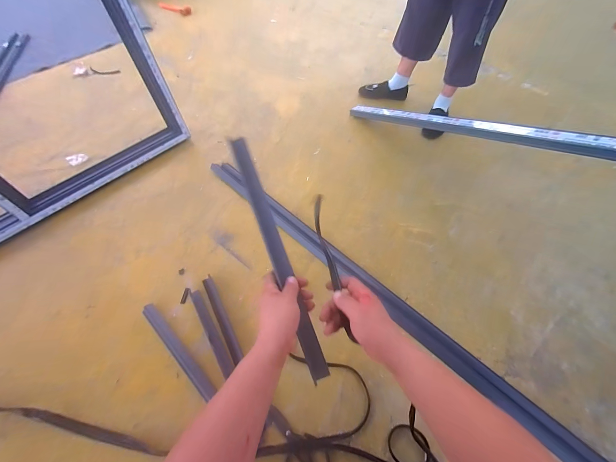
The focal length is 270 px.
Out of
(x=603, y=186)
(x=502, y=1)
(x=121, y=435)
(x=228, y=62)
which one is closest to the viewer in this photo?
(x=121, y=435)

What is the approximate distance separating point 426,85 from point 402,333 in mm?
1275

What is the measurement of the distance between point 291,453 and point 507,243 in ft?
3.284

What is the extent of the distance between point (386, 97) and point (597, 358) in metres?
1.410

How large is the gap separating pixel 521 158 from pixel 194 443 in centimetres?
156.4

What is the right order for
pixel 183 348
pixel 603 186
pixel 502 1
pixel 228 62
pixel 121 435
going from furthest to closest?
pixel 228 62 > pixel 603 186 > pixel 502 1 > pixel 183 348 > pixel 121 435

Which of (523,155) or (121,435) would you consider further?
(523,155)

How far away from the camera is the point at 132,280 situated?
2.868ft

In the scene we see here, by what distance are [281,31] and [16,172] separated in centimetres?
169.3

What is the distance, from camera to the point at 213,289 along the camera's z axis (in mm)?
886

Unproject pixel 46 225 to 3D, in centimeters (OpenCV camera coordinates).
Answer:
(-94.5, -1.8, 98.7)

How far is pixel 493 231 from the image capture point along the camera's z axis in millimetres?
1043

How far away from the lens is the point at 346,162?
3.830 feet

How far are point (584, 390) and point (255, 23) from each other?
2.553m

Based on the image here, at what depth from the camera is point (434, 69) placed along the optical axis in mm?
1371

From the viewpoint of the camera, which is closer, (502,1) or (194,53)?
(502,1)

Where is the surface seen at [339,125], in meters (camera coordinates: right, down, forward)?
(0.158, -0.522, 1.356)

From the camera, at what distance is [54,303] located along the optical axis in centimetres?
81.8

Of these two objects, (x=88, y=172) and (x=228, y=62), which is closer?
(x=88, y=172)

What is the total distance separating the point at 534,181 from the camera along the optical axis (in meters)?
1.217

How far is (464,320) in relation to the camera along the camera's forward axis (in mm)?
856

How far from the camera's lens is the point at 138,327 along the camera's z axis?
0.796 metres

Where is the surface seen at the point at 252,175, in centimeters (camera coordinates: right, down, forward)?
(-9.9, -10.0, 49.1)
